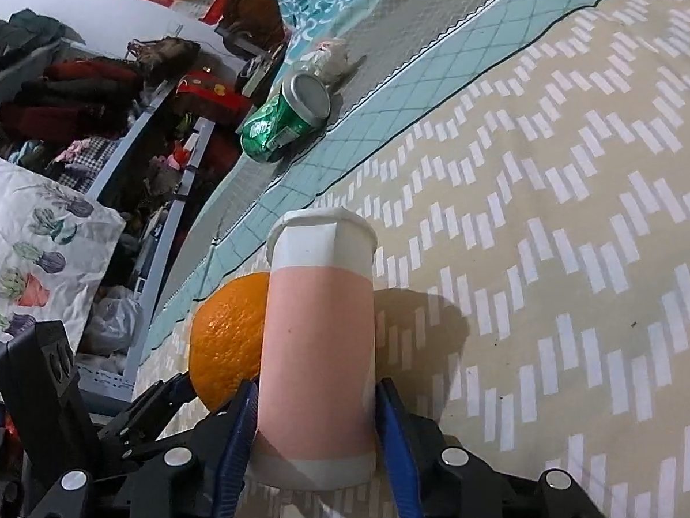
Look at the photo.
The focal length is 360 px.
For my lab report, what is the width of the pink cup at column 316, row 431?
3.6 cm

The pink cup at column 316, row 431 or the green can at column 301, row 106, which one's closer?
the pink cup

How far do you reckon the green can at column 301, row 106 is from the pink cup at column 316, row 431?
27.3 cm

